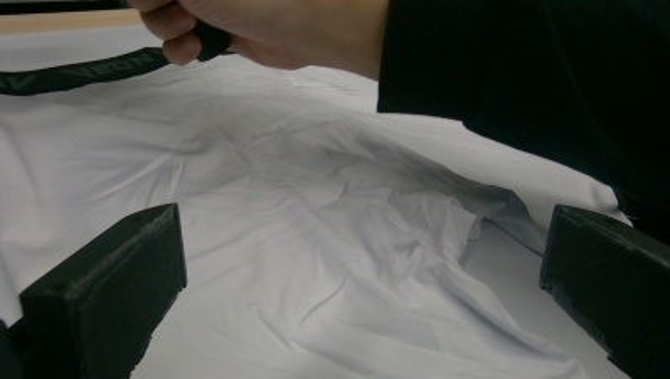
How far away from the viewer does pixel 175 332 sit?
15.1cm

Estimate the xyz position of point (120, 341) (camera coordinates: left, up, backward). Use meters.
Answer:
(0.039, -0.027, -0.065)

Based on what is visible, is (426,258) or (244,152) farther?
(244,152)

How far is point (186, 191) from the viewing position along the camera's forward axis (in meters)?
0.215

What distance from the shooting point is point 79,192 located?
193 mm

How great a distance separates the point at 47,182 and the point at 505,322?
25.4cm

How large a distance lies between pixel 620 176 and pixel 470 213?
3.30 inches

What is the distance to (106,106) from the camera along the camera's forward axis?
0.842ft

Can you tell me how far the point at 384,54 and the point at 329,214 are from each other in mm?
100

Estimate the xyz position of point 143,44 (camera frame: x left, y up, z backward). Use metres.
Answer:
(0.187, 0.142, -0.352)

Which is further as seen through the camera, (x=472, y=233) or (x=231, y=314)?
(x=472, y=233)

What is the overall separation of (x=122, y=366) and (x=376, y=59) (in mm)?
200

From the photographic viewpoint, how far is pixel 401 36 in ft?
0.669

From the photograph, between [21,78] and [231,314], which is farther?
[21,78]

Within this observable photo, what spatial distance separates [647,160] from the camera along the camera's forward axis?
20.1 cm

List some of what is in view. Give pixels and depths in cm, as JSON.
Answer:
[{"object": "waistband", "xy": [66, 71], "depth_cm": 27.4}]

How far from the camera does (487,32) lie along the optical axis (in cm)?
19.8

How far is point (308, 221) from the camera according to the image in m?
0.221
